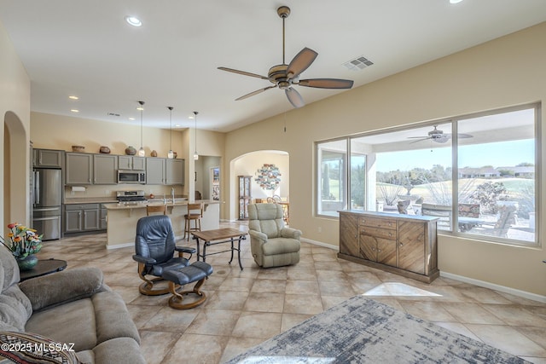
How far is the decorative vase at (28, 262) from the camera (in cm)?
228.1
